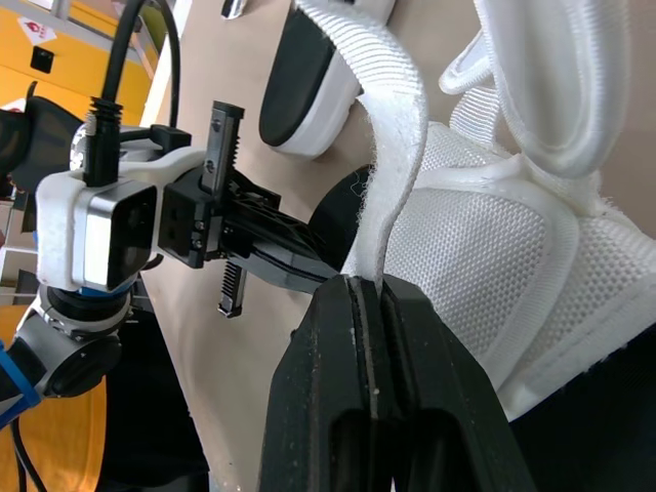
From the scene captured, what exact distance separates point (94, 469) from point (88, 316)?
0.427 m

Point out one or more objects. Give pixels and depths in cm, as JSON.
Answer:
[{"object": "white strap", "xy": [399, 122], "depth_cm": 7.7}]

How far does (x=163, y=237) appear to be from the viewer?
19.5cm

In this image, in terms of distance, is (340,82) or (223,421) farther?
(223,421)

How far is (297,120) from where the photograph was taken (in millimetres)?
228

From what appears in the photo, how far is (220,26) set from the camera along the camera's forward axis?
1.493 ft

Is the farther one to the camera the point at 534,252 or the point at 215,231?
the point at 215,231

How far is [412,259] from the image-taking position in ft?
0.421

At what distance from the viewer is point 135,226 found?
169mm

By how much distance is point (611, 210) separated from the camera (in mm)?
97

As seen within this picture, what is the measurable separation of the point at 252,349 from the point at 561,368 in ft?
0.691

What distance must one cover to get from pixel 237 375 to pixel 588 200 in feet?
0.815

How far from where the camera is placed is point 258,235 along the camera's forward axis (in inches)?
7.58

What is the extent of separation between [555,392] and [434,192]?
68mm

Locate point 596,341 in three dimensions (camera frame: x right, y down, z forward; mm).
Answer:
(62, 22, 91)

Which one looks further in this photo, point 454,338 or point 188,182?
point 188,182

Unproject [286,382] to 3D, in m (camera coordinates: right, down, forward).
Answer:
(-0.007, 0.021, 0.062)

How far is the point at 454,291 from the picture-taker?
0.374 feet
